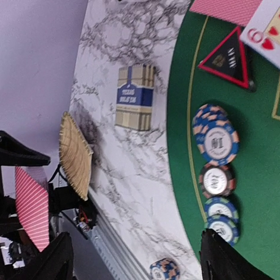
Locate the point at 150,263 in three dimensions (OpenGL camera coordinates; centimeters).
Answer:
(1.7, -19.9, -29.0)

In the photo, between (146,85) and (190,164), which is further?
(146,85)

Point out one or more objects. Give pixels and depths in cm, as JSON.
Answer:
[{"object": "card box", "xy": [135, 96], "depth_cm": 27.2}]

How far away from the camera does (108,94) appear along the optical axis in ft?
1.230

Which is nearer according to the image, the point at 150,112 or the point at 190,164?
the point at 190,164

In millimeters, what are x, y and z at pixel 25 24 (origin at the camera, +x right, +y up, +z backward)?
(-305, 310, -430)

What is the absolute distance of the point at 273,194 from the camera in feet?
0.480

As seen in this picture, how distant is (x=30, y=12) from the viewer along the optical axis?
42.0 cm

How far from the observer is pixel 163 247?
26.5 cm

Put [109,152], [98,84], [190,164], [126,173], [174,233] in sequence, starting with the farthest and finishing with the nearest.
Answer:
1. [98,84]
2. [109,152]
3. [126,173]
4. [174,233]
5. [190,164]

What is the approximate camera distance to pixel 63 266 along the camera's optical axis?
7.9cm

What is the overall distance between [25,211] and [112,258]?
316 mm

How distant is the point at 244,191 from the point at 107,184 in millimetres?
278

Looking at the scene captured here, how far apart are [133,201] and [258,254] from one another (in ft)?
0.691

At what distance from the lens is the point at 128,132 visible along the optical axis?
1.069ft

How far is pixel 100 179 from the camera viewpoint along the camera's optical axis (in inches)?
16.37

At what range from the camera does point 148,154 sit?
28.6cm

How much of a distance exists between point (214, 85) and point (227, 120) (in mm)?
45
